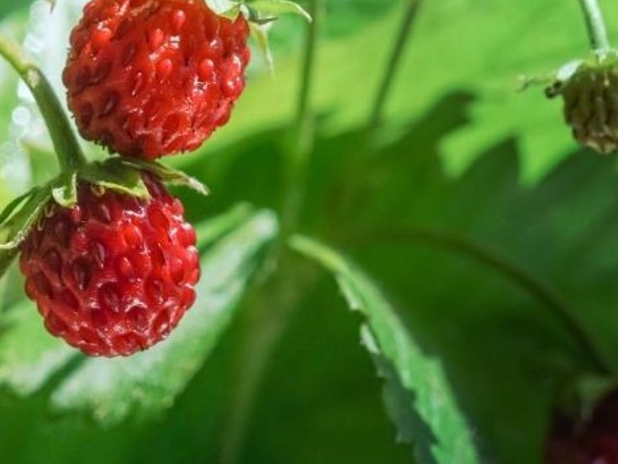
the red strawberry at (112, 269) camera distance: 15.2 cm
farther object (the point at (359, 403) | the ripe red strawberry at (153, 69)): the point at (359, 403)
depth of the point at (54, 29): 21.2 cm
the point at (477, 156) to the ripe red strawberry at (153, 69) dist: 6.5 cm
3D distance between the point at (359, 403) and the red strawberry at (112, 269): 7.1 cm
